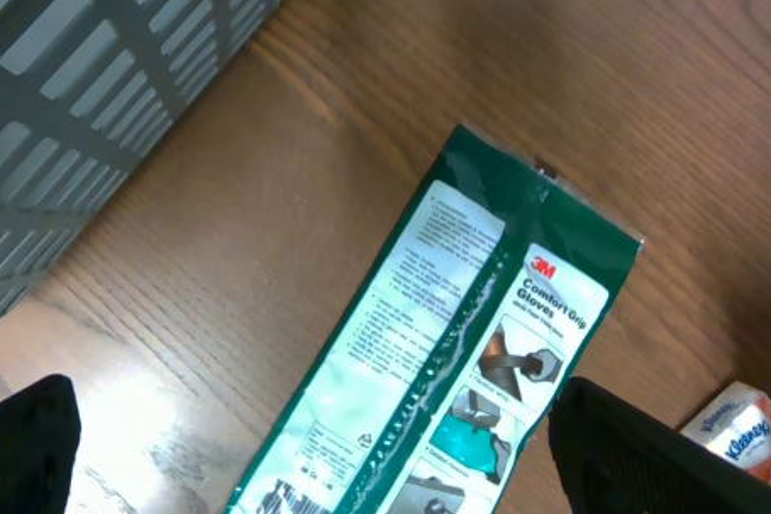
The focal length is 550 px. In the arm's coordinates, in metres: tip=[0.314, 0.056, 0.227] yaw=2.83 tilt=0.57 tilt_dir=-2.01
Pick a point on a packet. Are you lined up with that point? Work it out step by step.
Packet: at (485, 296)
Spot straight below the gripper: (276, 313)
Gap right in the picture ≈ 0.124 m
Gap up in the picture ≈ 0.010 m
Picture right, in the arm's axes = (cos(yaw), sin(yaw)) = (cos(2.83), sin(2.83)) = (-0.952, 0.307)
Picture up, in the arm's axes = (-sin(yaw), cos(yaw)) = (-0.307, -0.952)
Move = gap right × picture right + gap up × picture up = 0.124 × (-0.952, 0.307) + 0.010 × (-0.307, -0.952) = (-0.121, 0.029) m
New position = tip + move = (0.314, 0.056) + (-0.121, 0.029) = (0.193, 0.085) m
Length of the move = √((-0.121)² + 0.029²) = 0.124 m
Lined up (within 0.02 m)? 0.124 ≥ 0.02, so no
